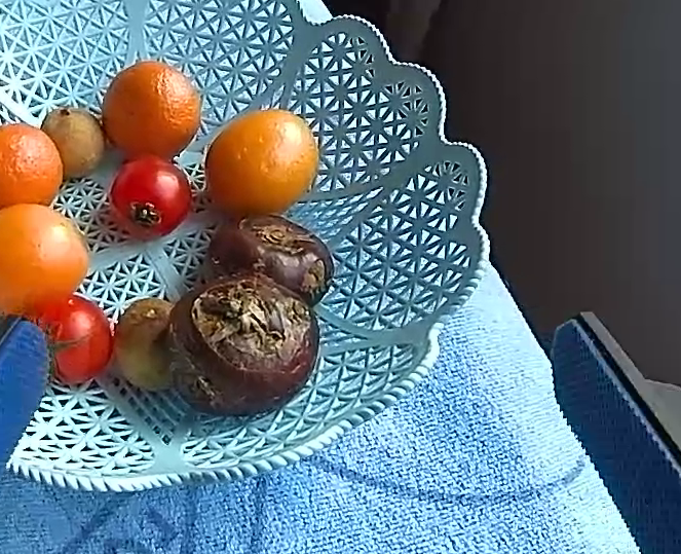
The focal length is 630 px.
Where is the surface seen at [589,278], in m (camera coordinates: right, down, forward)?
(0.333, 0.012, 0.808)

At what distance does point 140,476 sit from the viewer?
12.7 cm

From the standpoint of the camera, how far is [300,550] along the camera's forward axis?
16.8cm

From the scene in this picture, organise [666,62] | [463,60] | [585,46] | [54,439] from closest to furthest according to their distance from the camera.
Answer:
[54,439]
[666,62]
[585,46]
[463,60]

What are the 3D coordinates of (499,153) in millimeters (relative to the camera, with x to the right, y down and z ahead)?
(263, -195, 1001)

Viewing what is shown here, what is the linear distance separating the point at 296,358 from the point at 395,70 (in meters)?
0.12

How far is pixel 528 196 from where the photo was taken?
93.5 cm

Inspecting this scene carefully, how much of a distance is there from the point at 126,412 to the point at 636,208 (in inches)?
27.18

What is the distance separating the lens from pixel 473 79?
1.06 m

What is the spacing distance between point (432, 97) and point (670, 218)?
1.823ft

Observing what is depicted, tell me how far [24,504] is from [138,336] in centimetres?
6.2

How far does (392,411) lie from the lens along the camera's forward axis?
20.0 centimetres

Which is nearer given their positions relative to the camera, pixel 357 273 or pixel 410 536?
pixel 410 536

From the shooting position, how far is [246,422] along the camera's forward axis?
0.553ft

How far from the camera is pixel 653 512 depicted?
0.263ft

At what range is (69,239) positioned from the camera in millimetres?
181

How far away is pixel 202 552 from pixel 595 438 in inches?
4.46

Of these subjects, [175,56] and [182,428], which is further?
[175,56]

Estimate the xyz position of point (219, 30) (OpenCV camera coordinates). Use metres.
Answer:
(-0.051, -0.104, 0.250)

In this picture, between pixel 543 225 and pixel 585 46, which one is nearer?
pixel 585 46

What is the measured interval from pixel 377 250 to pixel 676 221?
56.8 centimetres

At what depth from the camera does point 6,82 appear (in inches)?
8.64

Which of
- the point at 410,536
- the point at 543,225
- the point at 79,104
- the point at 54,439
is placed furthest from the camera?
the point at 543,225
